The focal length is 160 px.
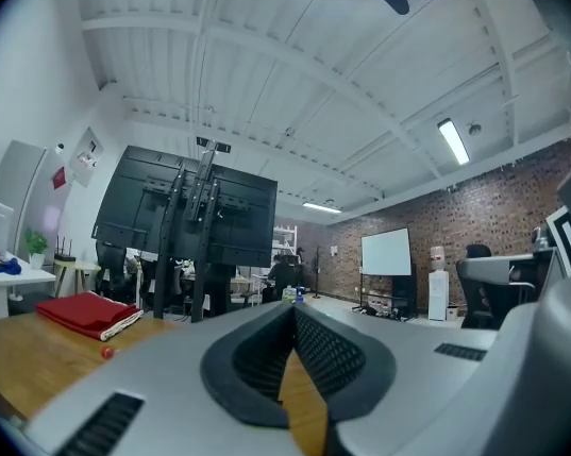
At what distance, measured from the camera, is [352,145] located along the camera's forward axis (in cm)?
253.6

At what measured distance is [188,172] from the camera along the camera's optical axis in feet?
3.427

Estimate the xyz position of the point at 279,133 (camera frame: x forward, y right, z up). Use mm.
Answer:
(2432, -116, 1579)

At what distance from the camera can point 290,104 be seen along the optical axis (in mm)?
1869

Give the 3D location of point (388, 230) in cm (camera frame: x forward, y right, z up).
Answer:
(384.1, 274.1, -8.8)

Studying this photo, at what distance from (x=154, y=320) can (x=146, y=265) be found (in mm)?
1704

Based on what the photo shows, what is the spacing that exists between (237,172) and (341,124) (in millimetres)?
1916

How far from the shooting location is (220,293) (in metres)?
1.653

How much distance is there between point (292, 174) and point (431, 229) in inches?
136.10

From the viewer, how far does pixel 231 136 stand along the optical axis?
245.6 centimetres

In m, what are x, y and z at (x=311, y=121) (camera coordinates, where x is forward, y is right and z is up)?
(2.141, 0.382, 1.620)

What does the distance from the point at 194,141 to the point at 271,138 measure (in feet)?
4.998

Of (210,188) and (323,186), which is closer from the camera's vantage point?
(210,188)

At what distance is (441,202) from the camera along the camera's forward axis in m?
2.660

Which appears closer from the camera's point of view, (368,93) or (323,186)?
(368,93)

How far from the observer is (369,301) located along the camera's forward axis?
3620 millimetres

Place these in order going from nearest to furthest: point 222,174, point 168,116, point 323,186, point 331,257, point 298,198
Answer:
point 222,174 < point 168,116 < point 323,186 < point 298,198 < point 331,257

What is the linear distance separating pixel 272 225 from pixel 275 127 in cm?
189.0

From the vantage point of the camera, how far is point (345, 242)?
521.6 cm

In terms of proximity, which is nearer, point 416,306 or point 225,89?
point 225,89

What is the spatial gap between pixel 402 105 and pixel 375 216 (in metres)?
3.197

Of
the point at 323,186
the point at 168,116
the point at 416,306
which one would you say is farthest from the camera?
the point at 323,186

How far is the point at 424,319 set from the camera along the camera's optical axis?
2372 millimetres
